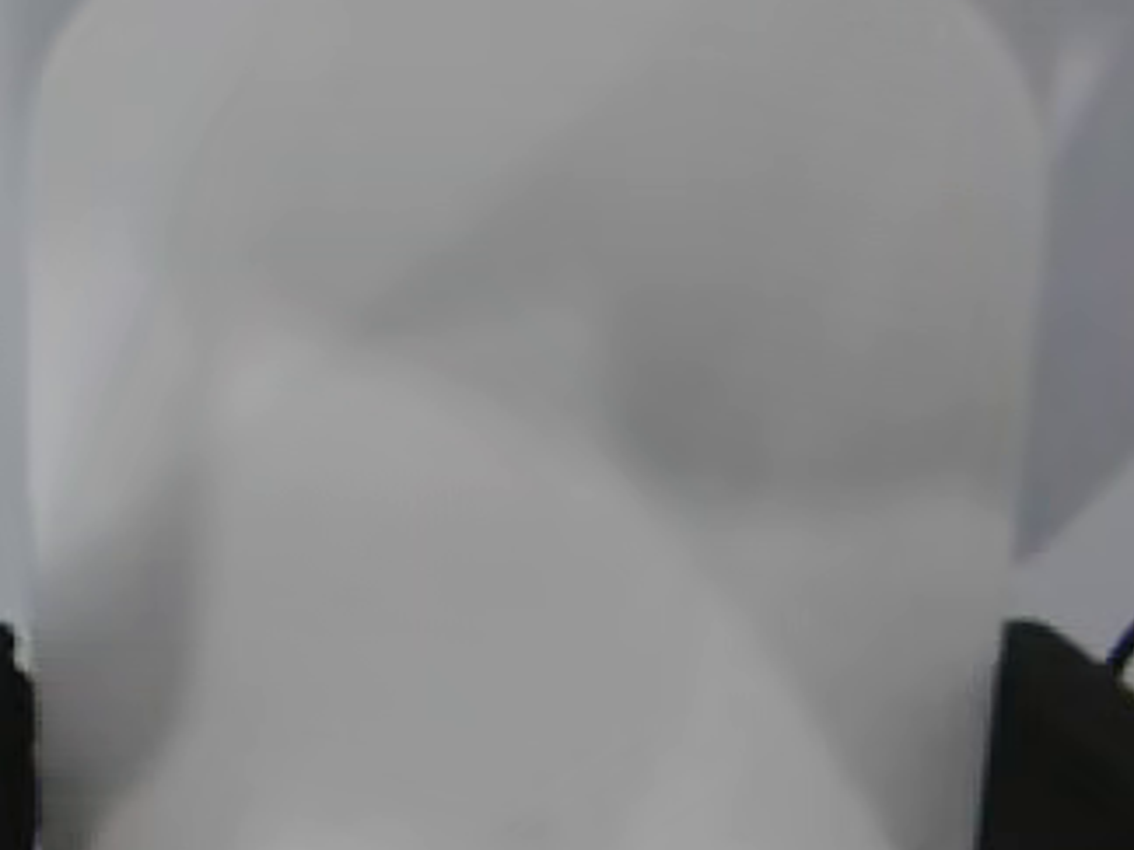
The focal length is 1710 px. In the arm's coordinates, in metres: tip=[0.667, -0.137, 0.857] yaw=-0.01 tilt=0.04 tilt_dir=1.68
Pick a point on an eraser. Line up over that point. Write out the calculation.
Eraser: at (526, 585)
Where the gripper would land: (481, 737)
Offset right in the image ≈ 0.002 m
Offset up in the image ≈ 0.014 m
Image right, in the arm's axes = (cos(yaw), sin(yaw)) = (cos(-0.01), sin(-0.01)) = (1.000, -0.010)
Image up, in the arm's axes = (-sin(yaw), cos(yaw)) = (0.010, 1.000)
Move = offset right × image right + offset up × image up = 0.002 × (1.000, -0.010) + 0.014 × (0.010, 1.000) = (0.002, 0.014) m
Goal = tip + move = (0.667, -0.137) + (0.002, 0.014) = (0.669, -0.123) m
Length of the move = √(0.002² + 0.014²) = 0.014 m
Lined up to begin with (within 0.02 m)? 0.014 < 0.02, so yes
